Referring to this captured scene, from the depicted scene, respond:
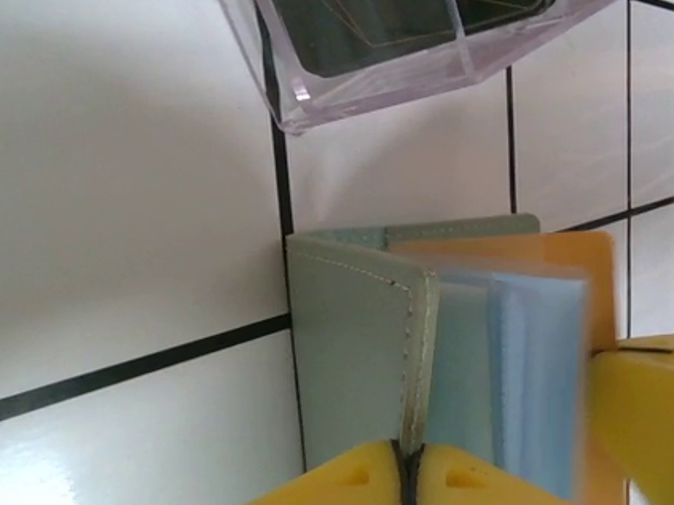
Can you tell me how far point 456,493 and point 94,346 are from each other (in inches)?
3.21

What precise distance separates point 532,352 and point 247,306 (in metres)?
0.071

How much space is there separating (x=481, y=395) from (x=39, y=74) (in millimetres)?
95

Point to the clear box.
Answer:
(372, 86)

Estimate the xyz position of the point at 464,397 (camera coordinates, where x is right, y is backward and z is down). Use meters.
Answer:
(0.020, -0.099, 0.023)

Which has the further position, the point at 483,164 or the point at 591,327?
the point at 483,164

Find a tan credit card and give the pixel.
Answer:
(531,254)

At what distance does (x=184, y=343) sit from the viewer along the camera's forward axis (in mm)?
140

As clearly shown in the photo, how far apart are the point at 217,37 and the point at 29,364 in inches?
2.98

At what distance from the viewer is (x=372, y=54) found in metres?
0.137

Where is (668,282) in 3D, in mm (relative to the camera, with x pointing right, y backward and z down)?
(182, -330, 17)

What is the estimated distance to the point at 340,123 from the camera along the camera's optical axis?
0.164 metres

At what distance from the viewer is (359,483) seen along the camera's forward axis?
0.264 feet

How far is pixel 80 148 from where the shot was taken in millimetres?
123

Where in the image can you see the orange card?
(596, 341)

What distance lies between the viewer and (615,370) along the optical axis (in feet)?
0.436

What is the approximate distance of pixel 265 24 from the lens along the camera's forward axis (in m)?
0.147

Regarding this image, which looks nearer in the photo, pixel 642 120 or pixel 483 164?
pixel 483 164

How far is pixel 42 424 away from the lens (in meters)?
0.122

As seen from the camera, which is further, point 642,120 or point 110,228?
point 642,120
